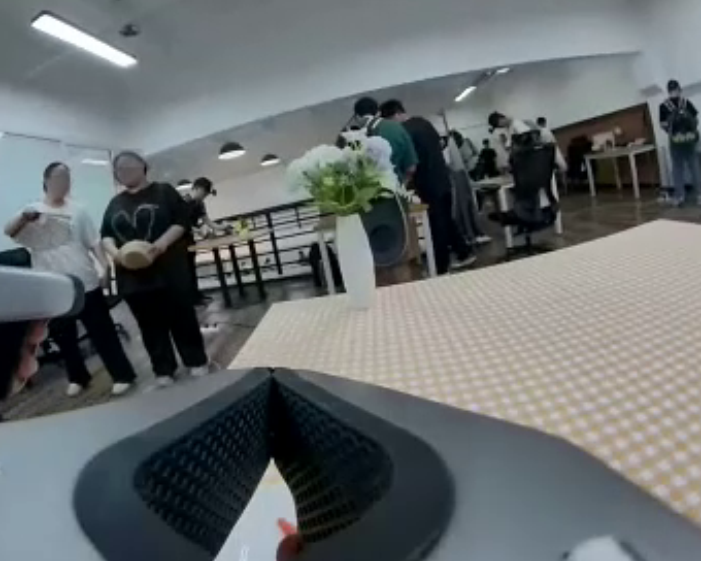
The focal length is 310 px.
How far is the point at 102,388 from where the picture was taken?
1753mm

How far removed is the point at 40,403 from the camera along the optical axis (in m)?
1.494

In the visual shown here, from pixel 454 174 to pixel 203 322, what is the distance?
3.122 meters

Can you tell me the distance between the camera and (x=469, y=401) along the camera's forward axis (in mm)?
373

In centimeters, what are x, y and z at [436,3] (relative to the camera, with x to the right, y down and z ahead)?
(129.5, -335.0, 301.3)

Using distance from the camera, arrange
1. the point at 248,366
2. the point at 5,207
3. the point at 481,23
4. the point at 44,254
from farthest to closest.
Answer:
the point at 481,23 → the point at 5,207 → the point at 44,254 → the point at 248,366

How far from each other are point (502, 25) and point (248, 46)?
10.906 ft

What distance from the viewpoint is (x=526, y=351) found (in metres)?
0.439

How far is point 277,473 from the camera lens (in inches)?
11.75

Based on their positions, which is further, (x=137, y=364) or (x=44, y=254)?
(x=137, y=364)

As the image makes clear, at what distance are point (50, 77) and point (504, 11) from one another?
583.0cm

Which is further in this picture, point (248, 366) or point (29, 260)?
point (29, 260)

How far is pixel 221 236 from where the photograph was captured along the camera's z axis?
10.333 ft

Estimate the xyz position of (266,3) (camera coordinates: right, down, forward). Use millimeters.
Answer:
(-896, -3495, 2865)

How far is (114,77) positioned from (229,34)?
194.5 cm

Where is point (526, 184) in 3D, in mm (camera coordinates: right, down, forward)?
(1480, -717, 2431)

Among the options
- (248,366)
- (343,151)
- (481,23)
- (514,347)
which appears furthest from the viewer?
(481,23)

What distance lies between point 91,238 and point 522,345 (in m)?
2.340

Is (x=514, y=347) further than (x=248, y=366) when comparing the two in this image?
No

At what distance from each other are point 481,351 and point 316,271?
301.9 centimetres

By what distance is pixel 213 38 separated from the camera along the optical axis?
296.9cm

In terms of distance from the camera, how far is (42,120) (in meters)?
2.032

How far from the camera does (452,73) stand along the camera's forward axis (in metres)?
3.268
